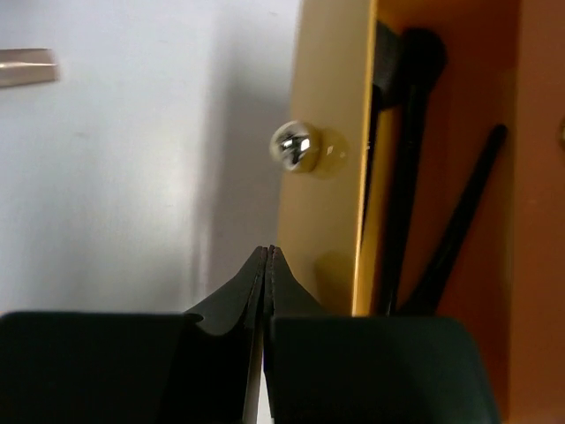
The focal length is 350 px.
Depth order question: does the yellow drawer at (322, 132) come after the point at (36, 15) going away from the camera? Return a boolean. False
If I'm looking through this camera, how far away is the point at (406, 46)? 205 millimetres
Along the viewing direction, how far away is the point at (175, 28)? 274 millimetres
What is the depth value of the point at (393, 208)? 201 millimetres
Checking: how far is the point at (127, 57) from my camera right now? 260 millimetres
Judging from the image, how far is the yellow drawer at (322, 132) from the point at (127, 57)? 195 millimetres
